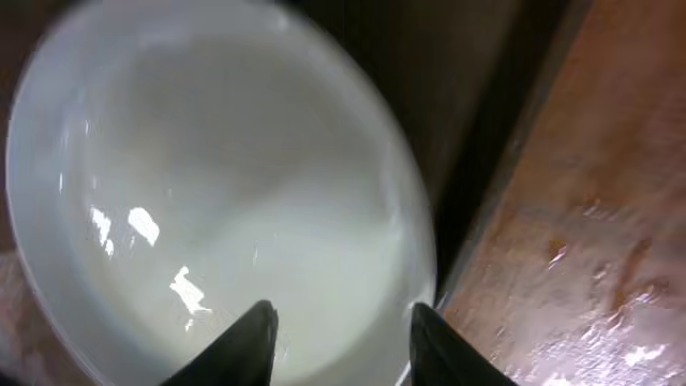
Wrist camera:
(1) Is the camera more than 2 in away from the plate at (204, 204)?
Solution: Yes
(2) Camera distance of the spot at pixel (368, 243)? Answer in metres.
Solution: Approx. 0.134 m
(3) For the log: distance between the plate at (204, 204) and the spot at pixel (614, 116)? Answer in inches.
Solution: Approx. 6.0 in
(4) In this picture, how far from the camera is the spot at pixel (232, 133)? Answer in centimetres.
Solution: Approx. 13.8 cm
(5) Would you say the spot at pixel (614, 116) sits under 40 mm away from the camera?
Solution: No
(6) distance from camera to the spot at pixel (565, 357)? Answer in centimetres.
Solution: Approx. 12.5 cm
